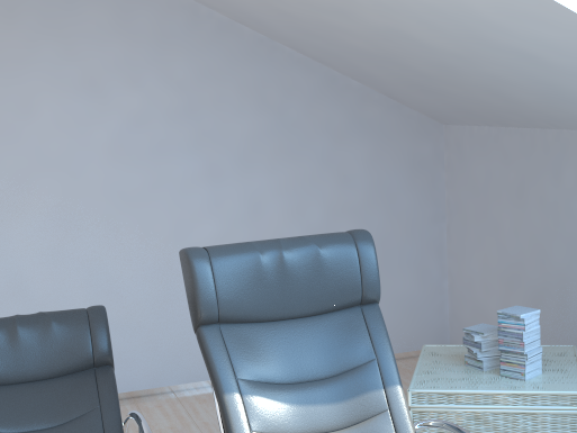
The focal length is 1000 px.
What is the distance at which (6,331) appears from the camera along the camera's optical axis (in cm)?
403

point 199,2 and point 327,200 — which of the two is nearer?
point 199,2

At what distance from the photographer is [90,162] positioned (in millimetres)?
5808

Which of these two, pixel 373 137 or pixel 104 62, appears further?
pixel 373 137

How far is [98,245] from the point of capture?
5.87 meters

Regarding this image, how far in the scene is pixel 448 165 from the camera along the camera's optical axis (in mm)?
6443

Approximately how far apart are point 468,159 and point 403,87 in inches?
27.1

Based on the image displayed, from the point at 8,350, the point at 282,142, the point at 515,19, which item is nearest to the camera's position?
the point at 515,19

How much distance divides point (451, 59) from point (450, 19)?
0.63 meters

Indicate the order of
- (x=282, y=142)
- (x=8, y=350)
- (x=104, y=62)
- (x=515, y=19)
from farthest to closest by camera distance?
1. (x=282, y=142)
2. (x=104, y=62)
3. (x=8, y=350)
4. (x=515, y=19)

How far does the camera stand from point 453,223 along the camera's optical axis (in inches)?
253

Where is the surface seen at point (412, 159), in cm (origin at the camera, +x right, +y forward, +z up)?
(79, 642, 36)

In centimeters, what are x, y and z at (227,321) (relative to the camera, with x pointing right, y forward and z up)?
(-22, 364, -38)

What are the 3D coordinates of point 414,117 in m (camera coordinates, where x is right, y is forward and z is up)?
(0.79, 6.39, 0.62)

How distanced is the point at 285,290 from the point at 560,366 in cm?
150

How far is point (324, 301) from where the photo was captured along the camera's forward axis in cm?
375

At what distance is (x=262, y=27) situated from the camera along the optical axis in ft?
19.1

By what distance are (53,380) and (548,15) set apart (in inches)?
92.4

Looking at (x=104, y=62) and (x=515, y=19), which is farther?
(x=104, y=62)

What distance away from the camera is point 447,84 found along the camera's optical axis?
17.3ft

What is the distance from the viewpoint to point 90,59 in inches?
226

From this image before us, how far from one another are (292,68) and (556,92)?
202cm

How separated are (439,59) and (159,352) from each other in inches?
98.8
